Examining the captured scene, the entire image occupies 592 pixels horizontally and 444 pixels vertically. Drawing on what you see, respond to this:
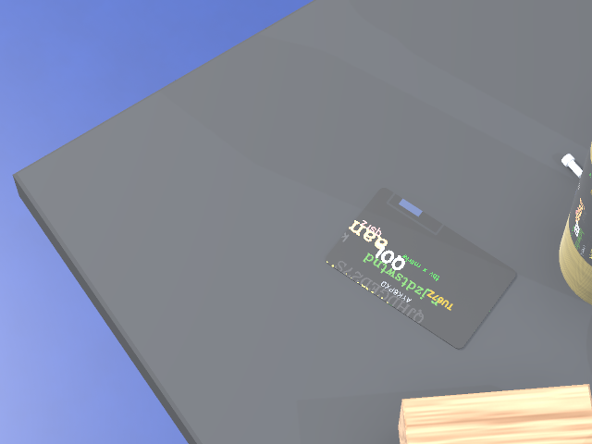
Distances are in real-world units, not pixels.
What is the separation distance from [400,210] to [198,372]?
139mm

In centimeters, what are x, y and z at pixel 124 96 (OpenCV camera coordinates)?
(-16.9, -12.3, 178.4)

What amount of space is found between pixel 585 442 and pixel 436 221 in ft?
0.511

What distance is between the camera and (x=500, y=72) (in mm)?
996

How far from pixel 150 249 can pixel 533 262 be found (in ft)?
0.657

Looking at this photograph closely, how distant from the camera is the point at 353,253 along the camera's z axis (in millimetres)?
948

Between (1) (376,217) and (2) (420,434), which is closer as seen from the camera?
(2) (420,434)

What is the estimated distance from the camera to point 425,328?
36.65 inches

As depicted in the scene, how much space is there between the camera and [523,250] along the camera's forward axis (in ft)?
3.116

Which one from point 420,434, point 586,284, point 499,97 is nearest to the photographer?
point 420,434

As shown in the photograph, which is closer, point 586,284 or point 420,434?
point 420,434

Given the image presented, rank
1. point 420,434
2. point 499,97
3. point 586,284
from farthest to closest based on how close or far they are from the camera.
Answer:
point 499,97
point 586,284
point 420,434

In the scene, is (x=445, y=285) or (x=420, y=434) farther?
(x=445, y=285)

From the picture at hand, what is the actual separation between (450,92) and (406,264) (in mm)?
107

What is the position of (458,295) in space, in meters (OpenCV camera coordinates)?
(0.084, 0.038, 0.938)

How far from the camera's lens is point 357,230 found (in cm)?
95.4

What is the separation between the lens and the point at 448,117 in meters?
0.984

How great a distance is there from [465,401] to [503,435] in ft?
0.079

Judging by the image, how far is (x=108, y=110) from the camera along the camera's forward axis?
1.778 m

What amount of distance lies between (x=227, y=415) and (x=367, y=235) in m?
0.123

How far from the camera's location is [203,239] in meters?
0.953

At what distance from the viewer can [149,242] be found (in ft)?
3.125

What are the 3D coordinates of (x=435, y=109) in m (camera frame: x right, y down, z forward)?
(0.076, -0.061, 0.986)
